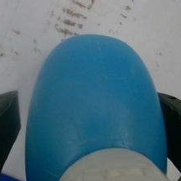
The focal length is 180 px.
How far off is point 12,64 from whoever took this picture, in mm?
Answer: 200
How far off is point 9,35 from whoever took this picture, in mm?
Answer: 193
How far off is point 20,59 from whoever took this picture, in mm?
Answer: 200
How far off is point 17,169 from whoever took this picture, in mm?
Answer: 224
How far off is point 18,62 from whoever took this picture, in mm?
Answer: 201
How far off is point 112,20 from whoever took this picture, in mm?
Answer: 214
